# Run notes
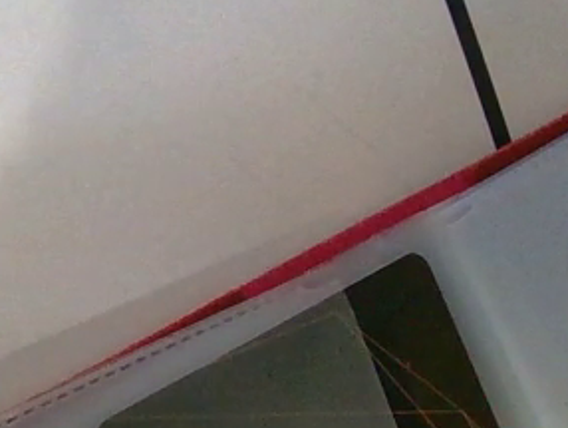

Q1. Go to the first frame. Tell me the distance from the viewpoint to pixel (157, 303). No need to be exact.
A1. 104 millimetres

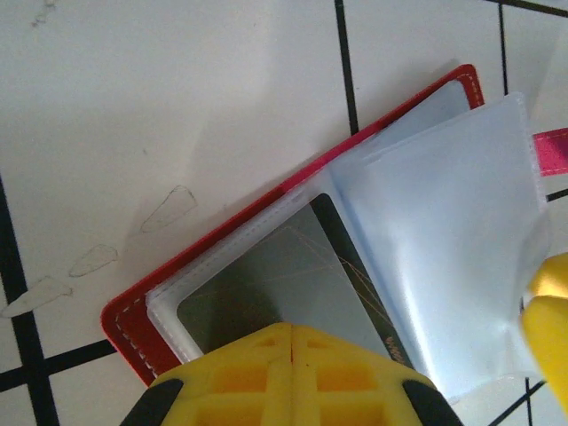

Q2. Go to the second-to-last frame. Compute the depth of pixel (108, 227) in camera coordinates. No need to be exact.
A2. 102 millimetres

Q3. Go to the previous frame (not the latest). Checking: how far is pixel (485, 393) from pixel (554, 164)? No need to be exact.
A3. 41 millimetres

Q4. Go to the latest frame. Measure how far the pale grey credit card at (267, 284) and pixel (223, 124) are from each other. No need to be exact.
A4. 45 millimetres

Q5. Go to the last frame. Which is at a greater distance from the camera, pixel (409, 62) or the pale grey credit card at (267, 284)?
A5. pixel (409, 62)

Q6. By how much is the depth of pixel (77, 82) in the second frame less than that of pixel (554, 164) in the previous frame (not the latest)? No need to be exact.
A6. 57 millimetres

